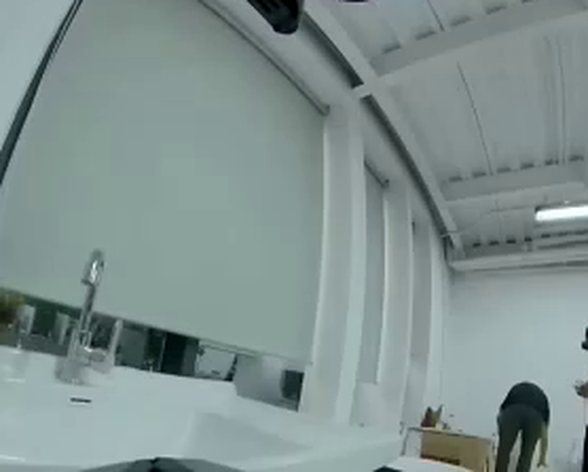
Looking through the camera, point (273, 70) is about 183.1 cm away.
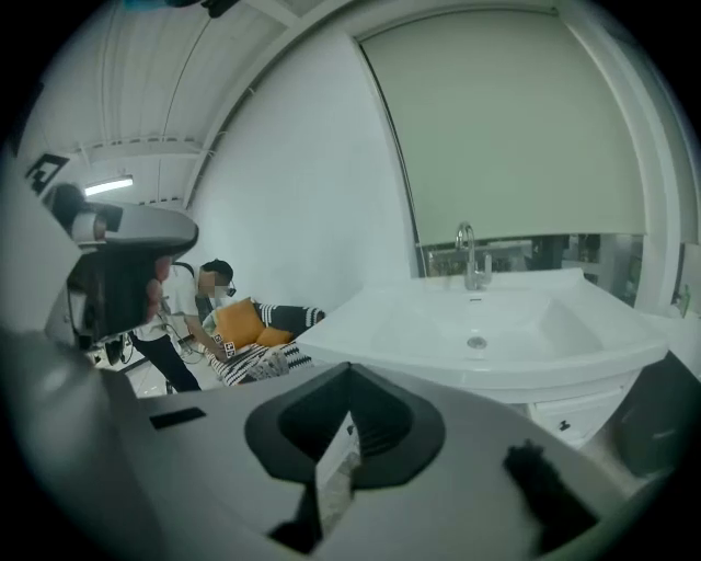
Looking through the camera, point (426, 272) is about 86.0 cm away.
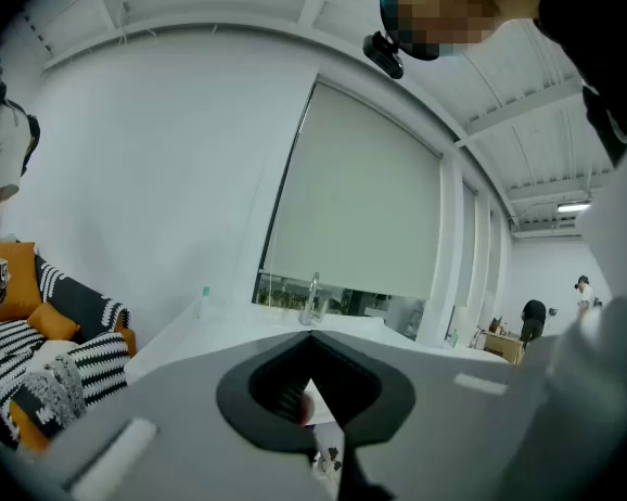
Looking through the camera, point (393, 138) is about 122.4 cm away.
